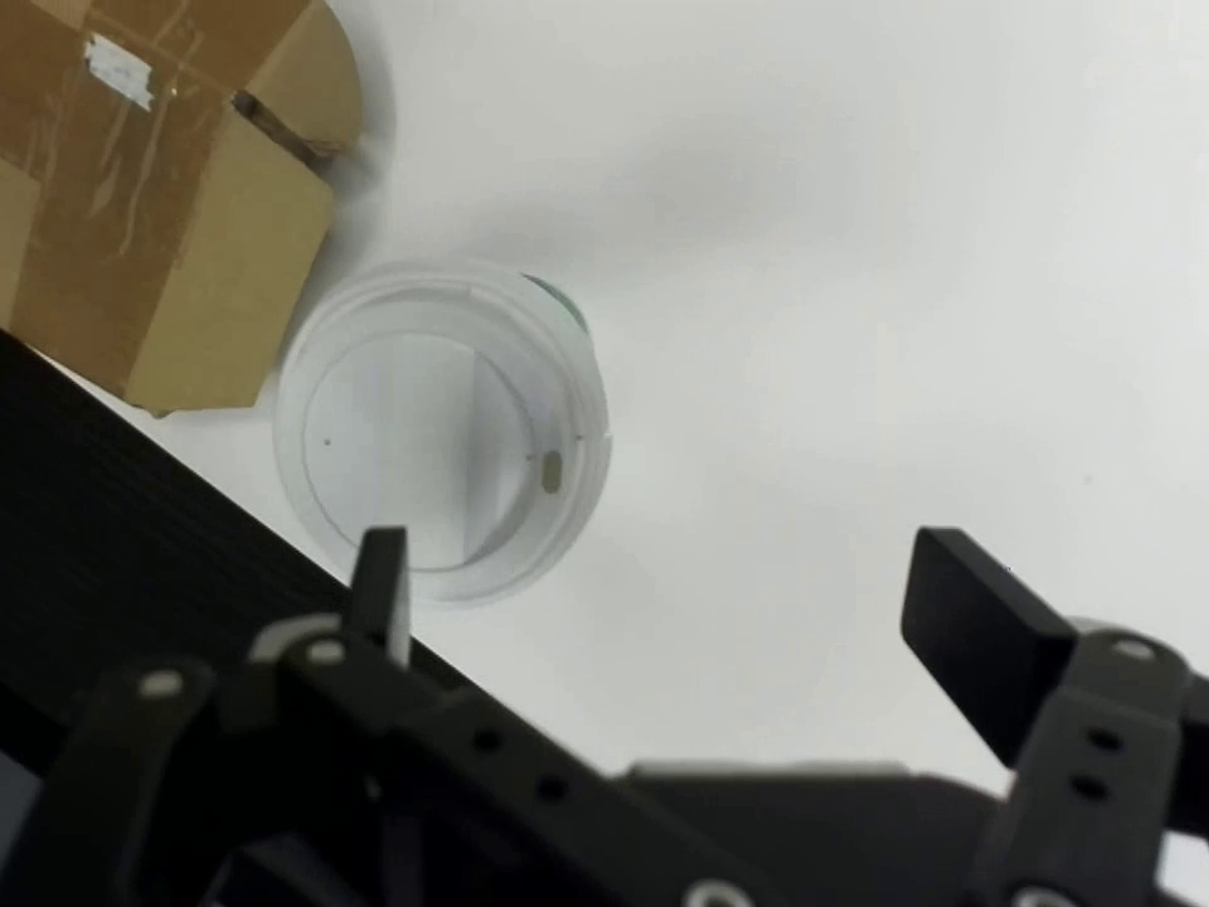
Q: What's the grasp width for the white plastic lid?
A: 3.4 in
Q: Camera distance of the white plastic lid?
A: 9.2 in
